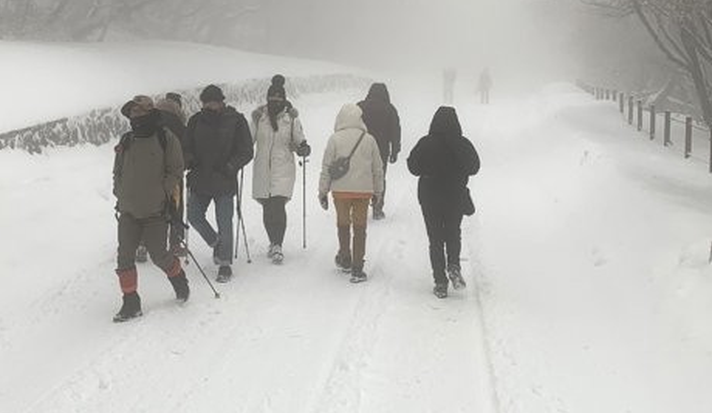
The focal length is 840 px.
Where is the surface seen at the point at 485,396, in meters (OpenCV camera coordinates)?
(0.73, 1.12, 5.31)

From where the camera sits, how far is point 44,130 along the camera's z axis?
11813 millimetres

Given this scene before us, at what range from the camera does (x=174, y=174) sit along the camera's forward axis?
21.6 ft

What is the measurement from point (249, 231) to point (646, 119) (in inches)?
867

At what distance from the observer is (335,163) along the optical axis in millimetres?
7953

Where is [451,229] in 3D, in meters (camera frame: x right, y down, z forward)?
(0.78, 0.18, 7.56)

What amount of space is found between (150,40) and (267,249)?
2406 centimetres

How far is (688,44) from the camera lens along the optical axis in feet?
56.5

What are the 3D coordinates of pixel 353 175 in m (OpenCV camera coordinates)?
(-0.05, -0.30, 7.92)

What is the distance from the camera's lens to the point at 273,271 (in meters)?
8.12

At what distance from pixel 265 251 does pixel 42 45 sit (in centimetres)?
1327

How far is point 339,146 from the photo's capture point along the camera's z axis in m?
7.95

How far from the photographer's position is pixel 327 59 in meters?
57.1

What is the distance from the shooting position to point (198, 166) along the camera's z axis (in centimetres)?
768

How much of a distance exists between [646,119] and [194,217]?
24094mm

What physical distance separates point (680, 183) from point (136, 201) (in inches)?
367

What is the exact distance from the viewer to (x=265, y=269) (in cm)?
818
